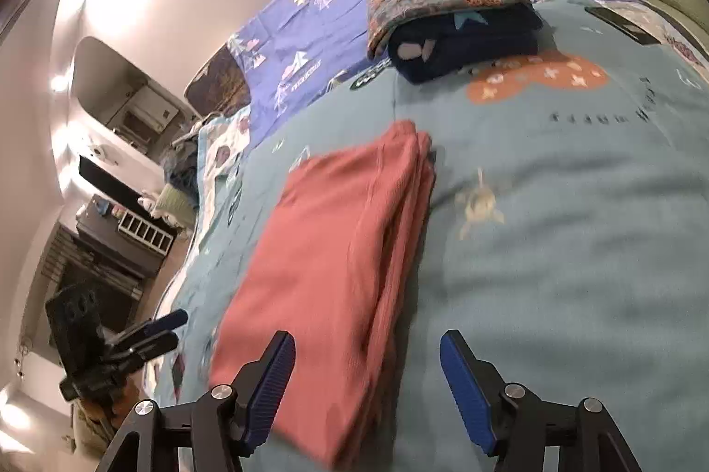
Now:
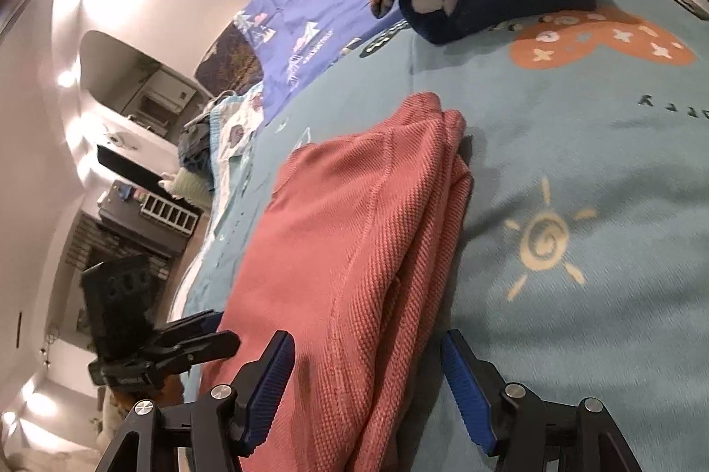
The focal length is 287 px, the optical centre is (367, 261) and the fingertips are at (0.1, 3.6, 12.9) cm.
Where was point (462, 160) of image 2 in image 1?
[429, 164]
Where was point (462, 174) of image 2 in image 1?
[428, 174]
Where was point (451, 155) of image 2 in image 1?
[421, 161]
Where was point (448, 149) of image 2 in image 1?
[419, 157]
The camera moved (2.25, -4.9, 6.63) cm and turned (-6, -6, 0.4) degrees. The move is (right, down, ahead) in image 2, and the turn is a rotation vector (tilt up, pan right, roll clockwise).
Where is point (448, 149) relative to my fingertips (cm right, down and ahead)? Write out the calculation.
In image 1: (419, 157)
Lens distortion: too large to triangulate
Depth ≈ 12.8 cm
Right of the camera ≈ 3.9 cm
Down from the camera ≈ -5.4 cm
From the fingertips = (right, down, depth) - fingertips = (3.9, -5.4, 12.8) - (0.1, 3.6, 12.9) = (3.8, -9.0, -0.1) cm
Between the fingers? no
